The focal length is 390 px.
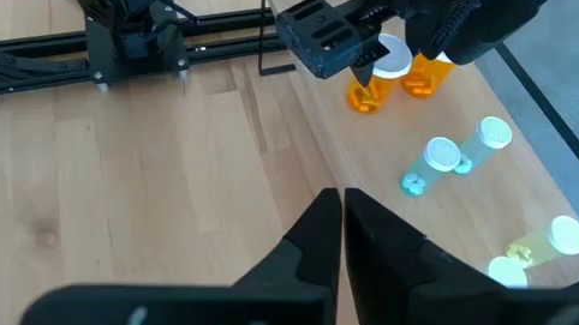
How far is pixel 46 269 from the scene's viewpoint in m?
0.41

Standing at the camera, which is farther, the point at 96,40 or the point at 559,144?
the point at 559,144

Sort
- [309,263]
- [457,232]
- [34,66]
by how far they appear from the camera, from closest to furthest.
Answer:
[309,263] < [457,232] < [34,66]

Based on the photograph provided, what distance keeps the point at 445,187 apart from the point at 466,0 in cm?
17.6

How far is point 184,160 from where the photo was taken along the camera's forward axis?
0.49m

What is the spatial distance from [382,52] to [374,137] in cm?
10.8

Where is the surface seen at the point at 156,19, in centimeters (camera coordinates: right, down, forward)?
(-17.5, -18.9, 50.7)

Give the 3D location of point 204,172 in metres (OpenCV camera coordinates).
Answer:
(-0.105, 0.011, 0.488)

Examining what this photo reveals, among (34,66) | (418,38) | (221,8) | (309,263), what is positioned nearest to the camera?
(309,263)

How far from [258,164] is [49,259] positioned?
0.25 metres

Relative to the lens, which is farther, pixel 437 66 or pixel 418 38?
pixel 437 66

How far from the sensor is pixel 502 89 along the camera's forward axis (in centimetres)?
175.1

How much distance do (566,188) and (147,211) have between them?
167.2 cm

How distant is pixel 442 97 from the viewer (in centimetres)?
39.7

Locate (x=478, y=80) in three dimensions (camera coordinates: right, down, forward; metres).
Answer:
(0.207, -0.089, 0.413)

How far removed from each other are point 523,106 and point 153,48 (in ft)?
5.67

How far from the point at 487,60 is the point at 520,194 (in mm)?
1739

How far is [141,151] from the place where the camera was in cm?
49.2

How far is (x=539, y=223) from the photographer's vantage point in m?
0.34

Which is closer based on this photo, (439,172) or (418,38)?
(418,38)

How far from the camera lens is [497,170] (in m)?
0.36

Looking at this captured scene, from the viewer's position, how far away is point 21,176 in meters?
0.46

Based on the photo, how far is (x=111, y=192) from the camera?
0.46 metres
